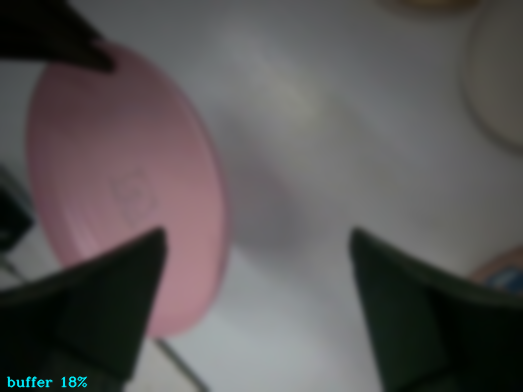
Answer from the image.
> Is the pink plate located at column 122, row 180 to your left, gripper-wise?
yes
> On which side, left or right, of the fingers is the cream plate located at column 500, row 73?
right
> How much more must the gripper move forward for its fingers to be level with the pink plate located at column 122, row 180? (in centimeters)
about 7.8 centimetres
